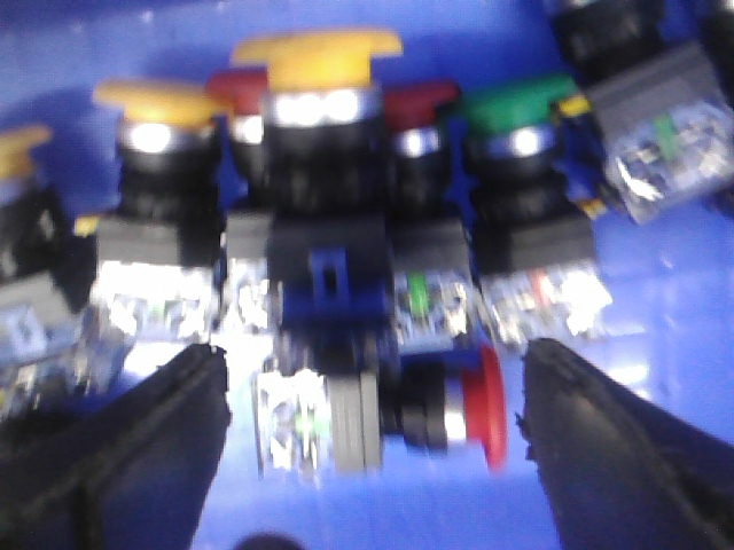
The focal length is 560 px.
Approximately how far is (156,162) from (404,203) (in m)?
0.069

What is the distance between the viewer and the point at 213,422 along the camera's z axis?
108 millimetres

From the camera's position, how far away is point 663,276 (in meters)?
0.214

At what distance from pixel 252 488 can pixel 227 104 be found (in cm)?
15.3

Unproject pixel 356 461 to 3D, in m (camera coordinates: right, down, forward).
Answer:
(-0.004, 0.064, 0.173)

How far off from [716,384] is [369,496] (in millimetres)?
142

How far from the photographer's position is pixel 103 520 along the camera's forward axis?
67 millimetres

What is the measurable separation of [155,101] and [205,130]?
1.6cm

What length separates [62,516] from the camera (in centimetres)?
5.8

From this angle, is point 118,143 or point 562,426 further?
point 118,143

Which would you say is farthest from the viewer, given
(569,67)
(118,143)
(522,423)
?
(522,423)

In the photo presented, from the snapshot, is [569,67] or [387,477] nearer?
[569,67]

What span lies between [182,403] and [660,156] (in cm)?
14.5

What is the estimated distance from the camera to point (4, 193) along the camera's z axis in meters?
0.154

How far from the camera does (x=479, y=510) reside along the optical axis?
0.747ft

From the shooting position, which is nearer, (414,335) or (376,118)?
(376,118)

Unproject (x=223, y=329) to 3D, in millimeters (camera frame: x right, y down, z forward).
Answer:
(-44, 24, 172)

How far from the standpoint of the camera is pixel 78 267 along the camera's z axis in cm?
16.9

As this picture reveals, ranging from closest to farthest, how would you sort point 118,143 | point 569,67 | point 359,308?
point 359,308 → point 118,143 → point 569,67

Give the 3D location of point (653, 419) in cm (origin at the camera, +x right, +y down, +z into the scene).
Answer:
(4.0, 2.4, 8.1)

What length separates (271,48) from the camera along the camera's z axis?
5.32 inches

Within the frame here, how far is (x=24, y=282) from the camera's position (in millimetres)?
157

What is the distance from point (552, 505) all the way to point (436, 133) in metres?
0.098
